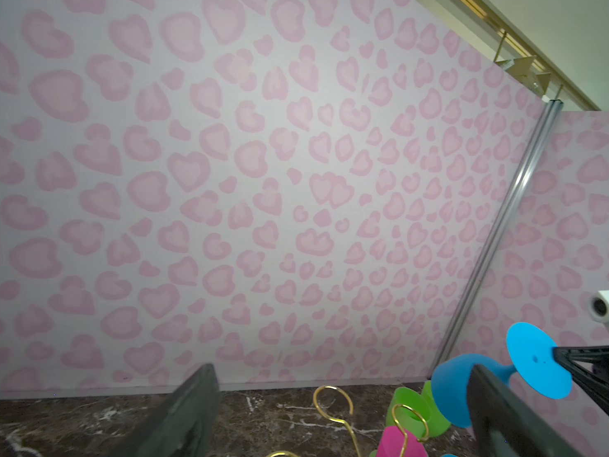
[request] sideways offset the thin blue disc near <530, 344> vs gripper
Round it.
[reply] With respect to the gripper tips, the lateral displacement of the thin blue disc near <530, 344> is 9 in to the right.
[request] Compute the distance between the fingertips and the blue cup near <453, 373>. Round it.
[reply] The straight-line distance between the gripper tips and the blue cup near <453, 373> is 14 in.
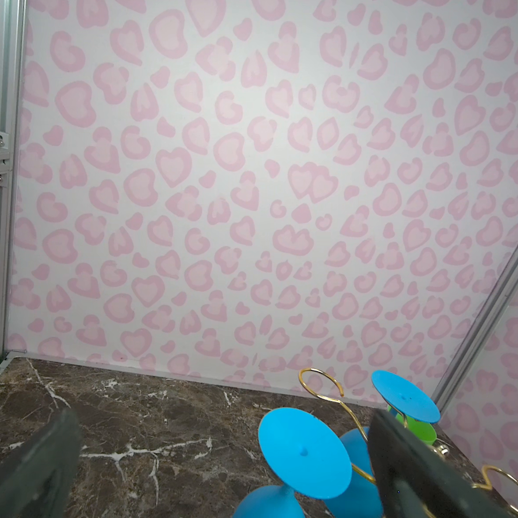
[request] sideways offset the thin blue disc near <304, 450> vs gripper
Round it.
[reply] With respect to the gripper tips, the lateral displacement of the thin blue disc near <304, 450> is 3 in to the right.
